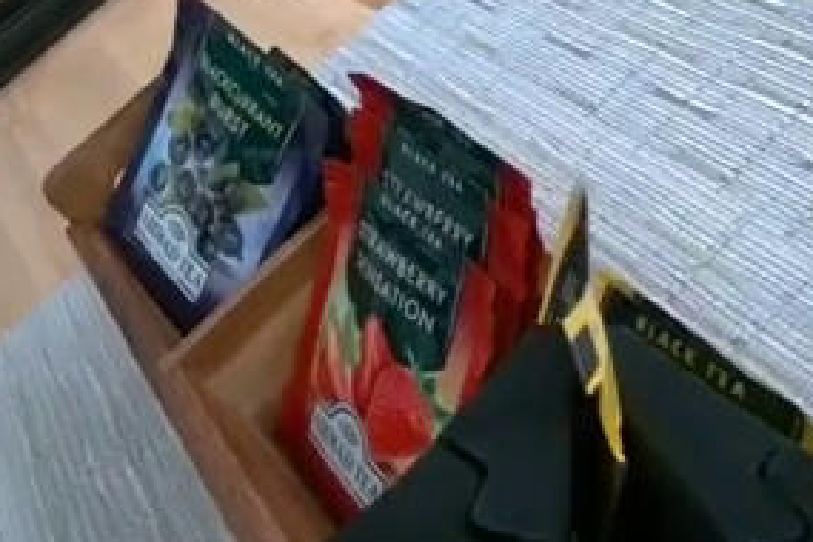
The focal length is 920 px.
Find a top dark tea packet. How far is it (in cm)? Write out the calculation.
Location: (218, 189)
Opposite edges: (177, 320), (265, 55)
Size in the image = sqrt((265 - 177)**2 + (320 - 55)**2) = 279 px
True size ~ 7.3 cm
Distance from the camera = focal length * true size / size in the image = 920 * 7.3 / 279 = 24.1 cm
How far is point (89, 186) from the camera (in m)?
0.260
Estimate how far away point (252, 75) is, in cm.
22.5
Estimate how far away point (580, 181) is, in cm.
25.9
